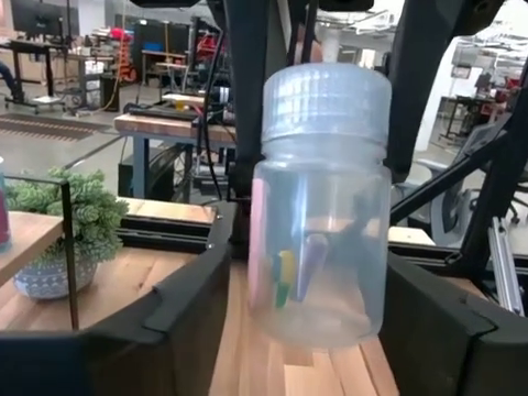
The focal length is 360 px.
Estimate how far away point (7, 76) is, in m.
4.73
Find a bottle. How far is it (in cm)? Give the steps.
Pixel: (320, 187)
Opposite edges: (314, 347), (326, 64)
Apparent size = sqrt((326 - 314)**2 + (347 - 64)**2) = 283 px
Physical size ~ 6.6 cm
Distance from the camera = focal length * physical size / apparent size = 360 * 6.6 / 283 = 8.4 cm
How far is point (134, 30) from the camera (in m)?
4.80
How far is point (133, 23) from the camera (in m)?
4.77
